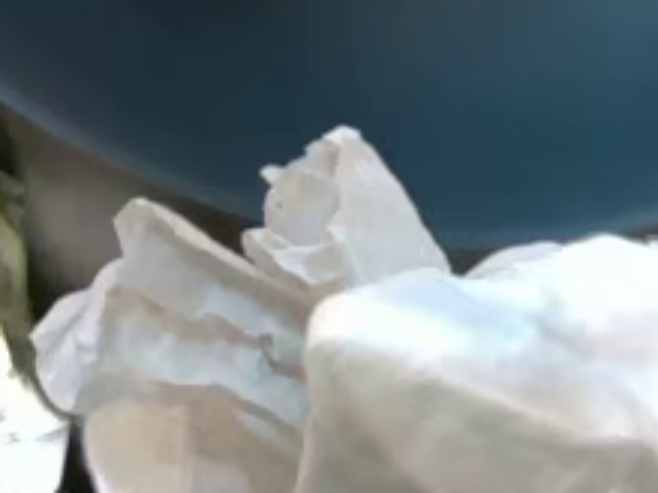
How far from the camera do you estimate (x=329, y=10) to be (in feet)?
0.524

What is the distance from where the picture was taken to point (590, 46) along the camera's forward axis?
0.496 feet

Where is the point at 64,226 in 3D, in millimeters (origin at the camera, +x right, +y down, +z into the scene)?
(-44, -4, 168)

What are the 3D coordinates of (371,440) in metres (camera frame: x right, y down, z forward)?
(0.003, 0.015, 0.076)

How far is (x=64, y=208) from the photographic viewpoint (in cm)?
16.7

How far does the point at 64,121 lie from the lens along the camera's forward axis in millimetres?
116

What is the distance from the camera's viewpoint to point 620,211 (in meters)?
0.122

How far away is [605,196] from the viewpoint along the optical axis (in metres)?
0.125

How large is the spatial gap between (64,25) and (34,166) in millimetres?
43

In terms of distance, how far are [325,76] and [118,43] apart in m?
0.032

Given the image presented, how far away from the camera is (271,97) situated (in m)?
0.139

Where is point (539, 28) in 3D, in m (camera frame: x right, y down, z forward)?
(0.034, -0.036, 0.155)

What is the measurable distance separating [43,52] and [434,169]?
0.052 meters

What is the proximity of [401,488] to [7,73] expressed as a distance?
0.070 meters

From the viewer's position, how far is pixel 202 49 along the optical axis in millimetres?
141

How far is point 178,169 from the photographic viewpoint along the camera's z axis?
0.387 ft
